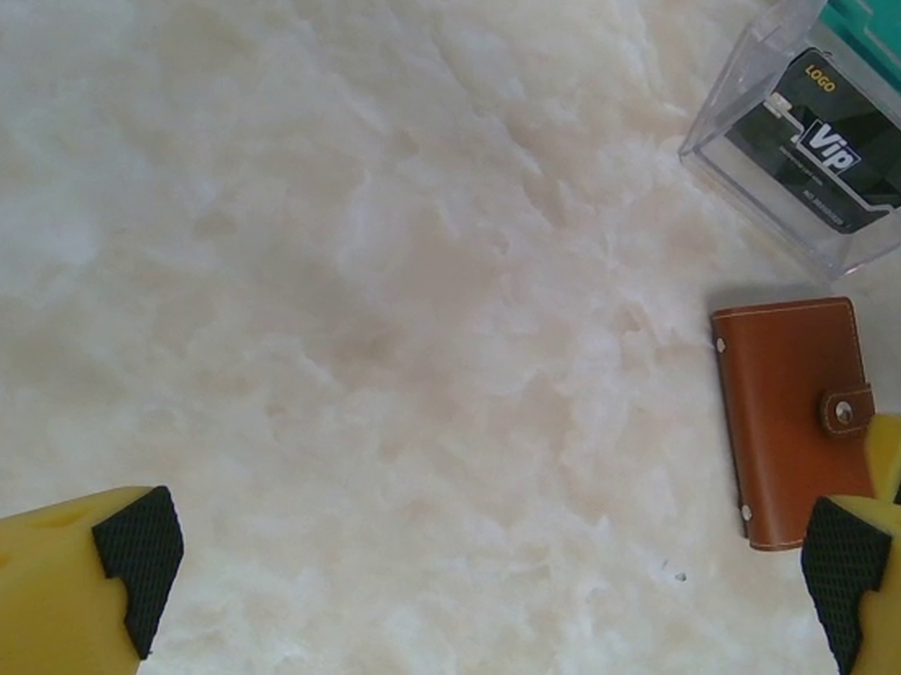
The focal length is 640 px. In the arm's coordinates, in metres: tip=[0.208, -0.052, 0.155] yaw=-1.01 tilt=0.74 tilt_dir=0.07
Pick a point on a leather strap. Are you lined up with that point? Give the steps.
Leather strap: pixel (846, 410)
Where the gripper would land if lowered straight down: (330, 454)
Gap right in the image ≈ 0.221 m
Gap up in the image ≈ 0.016 m
Image right, in the arm's axes = (cos(yaw), sin(yaw)) = (cos(-1.01), sin(-1.01)) = (0.532, -0.847)
Image up, in the arm's axes = (-sin(yaw), cos(yaw)) = (0.847, 0.532)
Move = gap right × image right + gap up × image up = 0.221 × (0.532, -0.847) + 0.016 × (0.847, 0.532) = (0.131, -0.179) m
Target = tip + move = (0.208, -0.052) + (0.131, -0.179) = (0.339, -0.231) m
Distance to move = √(0.131² + (-0.179)²) = 0.222 m
Lined up (within 0.02 m)? 0.222 ≥ 0.02, so no
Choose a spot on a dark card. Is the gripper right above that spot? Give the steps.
Dark card: pixel (817, 137)
Where the gripper would land if lowered straight down: (330, 454)
Gap right in the image ≈ 0.206 m
Gap up in the image ≈ 0.139 m
Image right, in the arm's axes = (cos(yaw), sin(yaw)) = (cos(-1.01), sin(-1.01)) = (0.532, -0.847)
Image up, in the arm's axes = (-sin(yaw), cos(yaw)) = (0.847, 0.532)
Move = gap right × image right + gap up × image up = 0.206 × (0.532, -0.847) + 0.139 × (0.847, 0.532) = (0.227, -0.101) m
Target = tip + move = (0.208, -0.052) + (0.227, -0.101) = (0.435, -0.153) m
Distance to move = √(0.227² + (-0.101)²) = 0.248 m
Lined up (within 0.02 m)? 0.248 ≥ 0.02, so no
